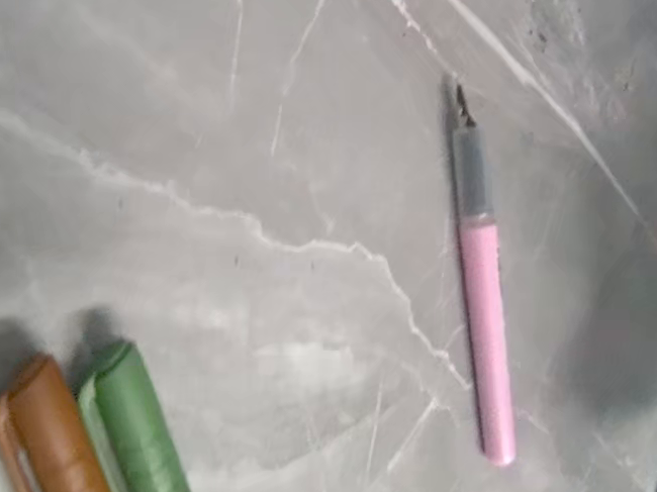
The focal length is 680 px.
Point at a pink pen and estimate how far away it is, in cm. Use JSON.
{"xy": [466, 139], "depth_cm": 22.3}
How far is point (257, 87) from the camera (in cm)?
18.1
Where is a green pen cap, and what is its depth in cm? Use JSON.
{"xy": [128, 430], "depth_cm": 14.8}
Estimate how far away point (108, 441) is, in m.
0.15
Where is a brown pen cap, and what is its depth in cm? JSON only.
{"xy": [34, 413], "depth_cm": 13.6}
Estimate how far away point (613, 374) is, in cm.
30.0
